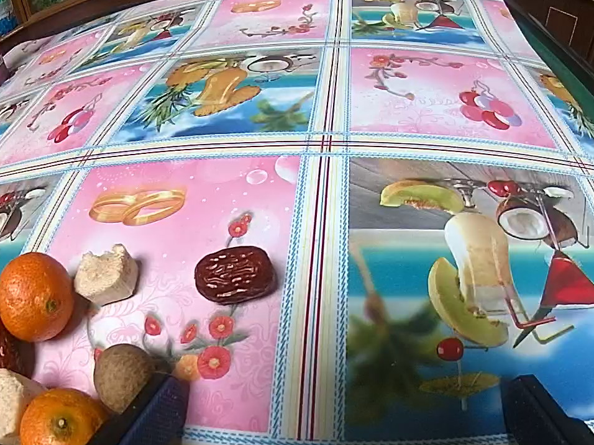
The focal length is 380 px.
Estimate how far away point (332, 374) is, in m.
0.115
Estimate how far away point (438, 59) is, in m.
0.252
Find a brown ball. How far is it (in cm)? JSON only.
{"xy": [123, 367], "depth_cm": 9.5}
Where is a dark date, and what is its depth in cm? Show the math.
Pixel: (237, 274)
Opposite edges: (227, 247), (241, 302)
Size in the image = √((241 - 227)² + (302 - 247)²) = 57 px
Real size ≈ 1.9 cm
Depth = focal length × real size / size in the image = 380 × 1.9 / 57 = 12.7 cm
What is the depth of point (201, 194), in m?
0.161
